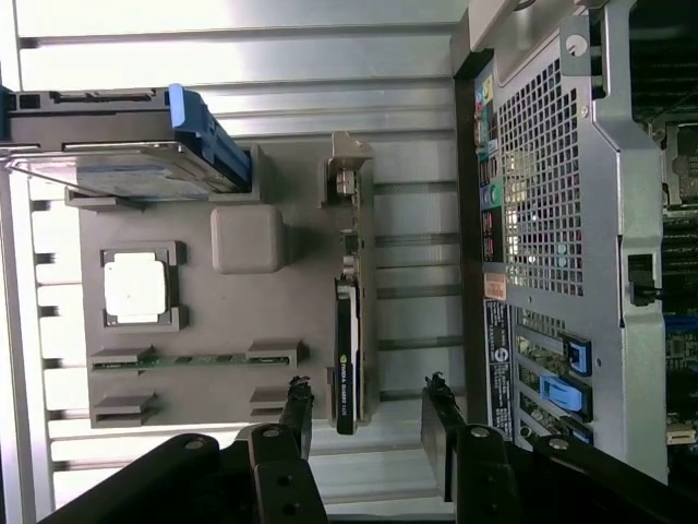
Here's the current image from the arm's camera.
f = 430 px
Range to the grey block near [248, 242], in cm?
18.0 cm
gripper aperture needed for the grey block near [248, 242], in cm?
3.0 cm
